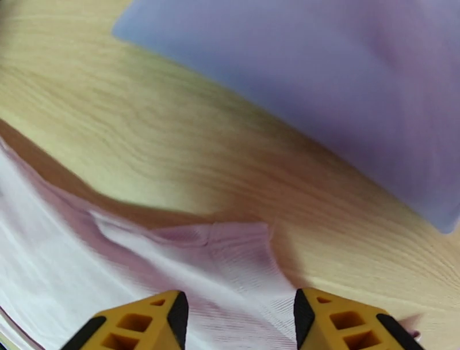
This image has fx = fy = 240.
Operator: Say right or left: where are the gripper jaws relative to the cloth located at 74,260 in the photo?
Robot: right
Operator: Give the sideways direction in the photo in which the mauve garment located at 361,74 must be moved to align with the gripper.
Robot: left
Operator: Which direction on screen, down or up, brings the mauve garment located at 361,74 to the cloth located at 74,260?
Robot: down
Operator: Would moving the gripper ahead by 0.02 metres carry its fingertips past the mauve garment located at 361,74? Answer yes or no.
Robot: No
